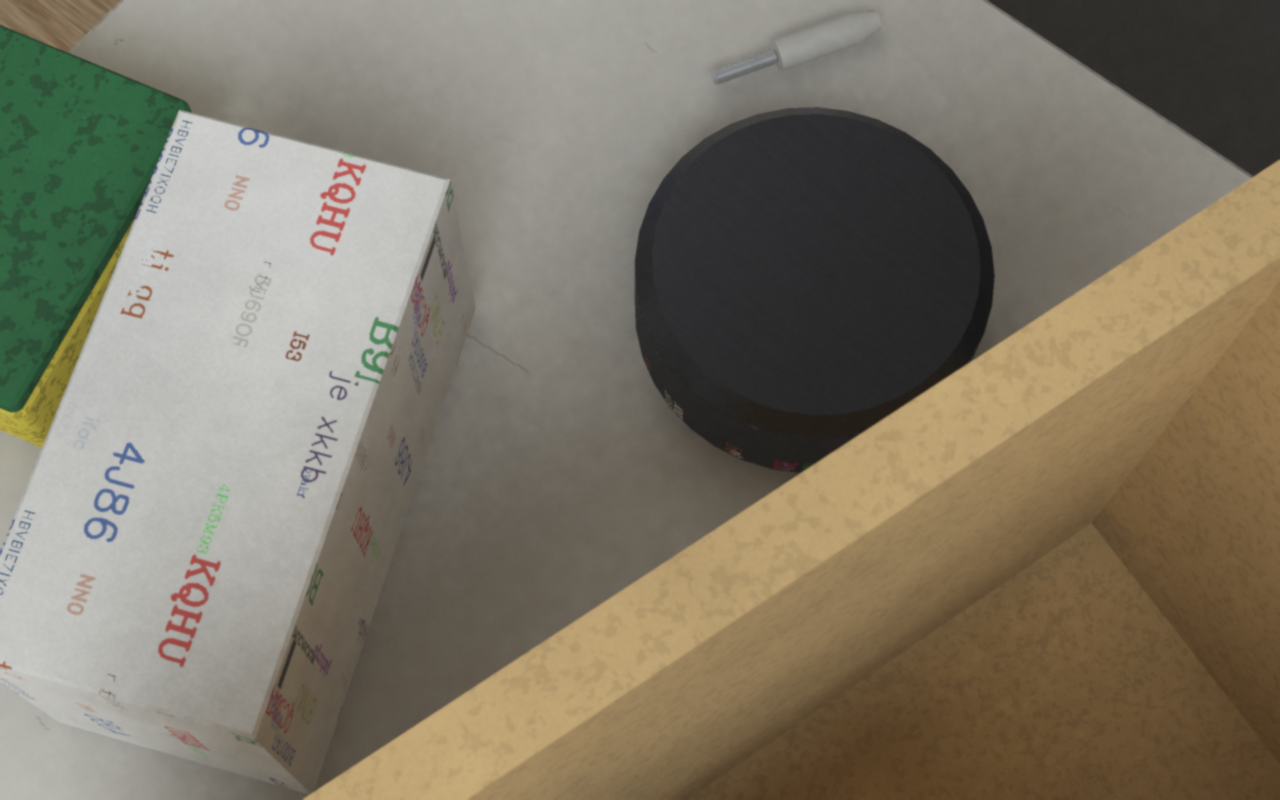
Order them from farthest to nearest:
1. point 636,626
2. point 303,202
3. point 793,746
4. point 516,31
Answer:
point 516,31 → point 793,746 → point 303,202 → point 636,626

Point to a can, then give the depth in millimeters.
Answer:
(807, 282), 458 millimeters

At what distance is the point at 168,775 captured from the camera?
0.454 meters

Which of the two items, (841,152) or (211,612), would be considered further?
(841,152)

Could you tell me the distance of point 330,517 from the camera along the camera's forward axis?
0.399 meters

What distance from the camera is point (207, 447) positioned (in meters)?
0.403

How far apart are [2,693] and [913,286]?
0.233m

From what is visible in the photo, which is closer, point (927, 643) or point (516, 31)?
point (927, 643)

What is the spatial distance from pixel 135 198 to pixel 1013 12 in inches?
21.04

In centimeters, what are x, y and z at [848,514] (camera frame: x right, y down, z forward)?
(3.2, 1.7, 29.9)

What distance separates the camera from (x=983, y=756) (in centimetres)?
45.3

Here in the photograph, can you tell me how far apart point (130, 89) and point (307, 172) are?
7.9cm

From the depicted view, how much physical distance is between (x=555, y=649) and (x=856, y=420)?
0.172 meters

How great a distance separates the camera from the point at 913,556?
34.6 centimetres

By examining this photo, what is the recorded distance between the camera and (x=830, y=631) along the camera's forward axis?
0.362m

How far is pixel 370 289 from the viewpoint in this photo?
0.415 m

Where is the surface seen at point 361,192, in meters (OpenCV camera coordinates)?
(-0.060, -0.045, 0.423)

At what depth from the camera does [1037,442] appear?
32.3 cm
